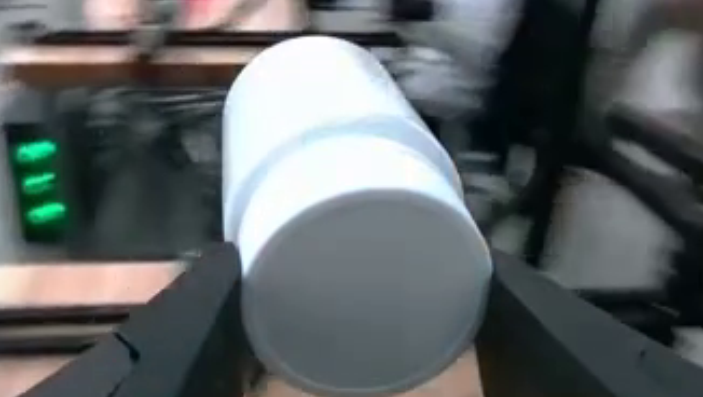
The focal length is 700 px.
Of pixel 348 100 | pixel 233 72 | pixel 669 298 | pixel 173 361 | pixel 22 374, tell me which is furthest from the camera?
pixel 233 72

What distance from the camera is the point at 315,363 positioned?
102mm

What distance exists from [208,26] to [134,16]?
0.226m

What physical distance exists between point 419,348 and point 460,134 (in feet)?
6.478

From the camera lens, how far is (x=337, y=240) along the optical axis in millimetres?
95

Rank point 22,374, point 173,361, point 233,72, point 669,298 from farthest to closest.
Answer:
point 233,72
point 669,298
point 22,374
point 173,361

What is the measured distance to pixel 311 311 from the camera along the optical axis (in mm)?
99

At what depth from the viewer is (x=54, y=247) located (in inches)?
95.84

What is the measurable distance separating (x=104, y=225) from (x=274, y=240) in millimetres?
2455

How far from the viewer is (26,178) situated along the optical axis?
2.326 meters

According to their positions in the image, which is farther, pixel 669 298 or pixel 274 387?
pixel 669 298

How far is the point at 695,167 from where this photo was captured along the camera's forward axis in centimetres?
92.9

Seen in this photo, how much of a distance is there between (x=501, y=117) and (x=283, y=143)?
73.91 inches

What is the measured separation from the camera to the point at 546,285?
0.305 feet

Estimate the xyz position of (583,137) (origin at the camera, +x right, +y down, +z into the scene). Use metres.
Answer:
(0.274, -0.074, 0.847)

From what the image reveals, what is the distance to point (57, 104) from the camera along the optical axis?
2079 millimetres

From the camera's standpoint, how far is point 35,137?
7.420ft

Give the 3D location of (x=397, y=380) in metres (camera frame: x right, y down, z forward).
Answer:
(0.007, 0.027, 0.106)

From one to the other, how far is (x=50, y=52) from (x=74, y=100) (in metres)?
0.351

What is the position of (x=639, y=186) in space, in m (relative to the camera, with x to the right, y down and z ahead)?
(0.393, -0.018, 0.982)

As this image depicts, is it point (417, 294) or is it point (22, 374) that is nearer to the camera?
point (417, 294)

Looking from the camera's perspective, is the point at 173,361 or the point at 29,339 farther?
the point at 29,339

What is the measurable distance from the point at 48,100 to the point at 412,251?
2.202m
